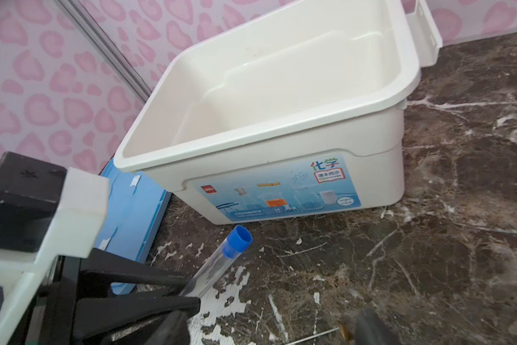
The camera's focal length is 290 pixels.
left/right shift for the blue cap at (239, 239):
Left by 0.7 in.
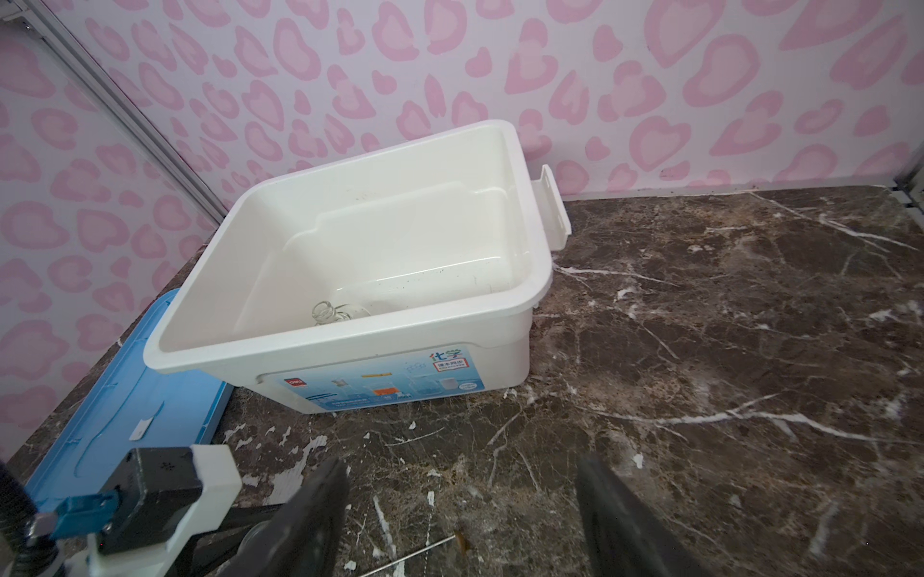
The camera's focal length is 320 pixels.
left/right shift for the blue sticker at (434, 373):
Left by 0.8 in.
